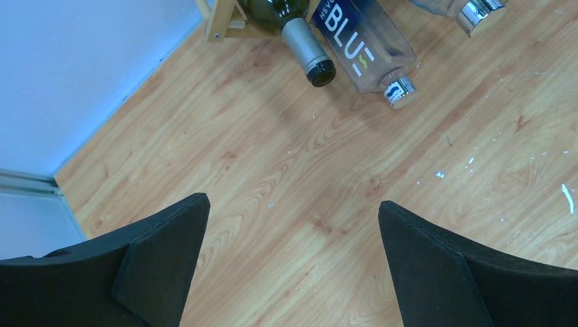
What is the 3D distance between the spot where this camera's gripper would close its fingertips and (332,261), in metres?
0.271

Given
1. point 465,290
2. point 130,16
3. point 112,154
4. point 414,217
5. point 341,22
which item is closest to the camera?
point 465,290

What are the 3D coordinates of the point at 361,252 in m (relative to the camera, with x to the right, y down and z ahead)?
(0.088, 0.112, 0.385)

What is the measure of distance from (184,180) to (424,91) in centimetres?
38.9

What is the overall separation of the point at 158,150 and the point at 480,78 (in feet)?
1.661

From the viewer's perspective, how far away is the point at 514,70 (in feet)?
1.245

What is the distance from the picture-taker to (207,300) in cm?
42.8

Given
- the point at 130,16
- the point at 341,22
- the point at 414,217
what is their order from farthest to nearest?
the point at 130,16
the point at 341,22
the point at 414,217

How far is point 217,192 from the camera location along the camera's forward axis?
0.460 meters

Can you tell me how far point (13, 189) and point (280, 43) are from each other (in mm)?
541

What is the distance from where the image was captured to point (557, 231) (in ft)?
1.087

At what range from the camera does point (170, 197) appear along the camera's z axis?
481 millimetres

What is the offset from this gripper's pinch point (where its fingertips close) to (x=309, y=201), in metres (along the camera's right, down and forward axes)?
(0.023, 0.031, 0.269)

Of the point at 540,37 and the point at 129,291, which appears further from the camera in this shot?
the point at 540,37

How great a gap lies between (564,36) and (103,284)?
53.0cm

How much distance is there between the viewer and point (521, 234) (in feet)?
1.117

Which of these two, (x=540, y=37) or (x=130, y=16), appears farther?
(x=130, y=16)

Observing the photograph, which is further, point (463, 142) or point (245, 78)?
point (245, 78)

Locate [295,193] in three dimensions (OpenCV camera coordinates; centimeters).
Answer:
(0.2, 3.9, 42.6)

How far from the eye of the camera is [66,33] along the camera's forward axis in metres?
0.437

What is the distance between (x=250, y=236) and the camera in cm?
43.1

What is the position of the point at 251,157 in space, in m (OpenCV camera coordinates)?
(-0.067, -0.014, 0.457)

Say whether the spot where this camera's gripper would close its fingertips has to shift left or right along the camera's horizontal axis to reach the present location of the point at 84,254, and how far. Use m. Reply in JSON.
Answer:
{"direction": "left", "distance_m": 0.051}

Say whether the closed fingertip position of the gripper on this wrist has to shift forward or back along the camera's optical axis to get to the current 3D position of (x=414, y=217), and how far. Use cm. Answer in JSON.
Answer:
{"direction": "back", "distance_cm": 3.4}

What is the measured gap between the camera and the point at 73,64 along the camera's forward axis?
0.473m

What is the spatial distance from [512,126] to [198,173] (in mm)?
449

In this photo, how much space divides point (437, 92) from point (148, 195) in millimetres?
475
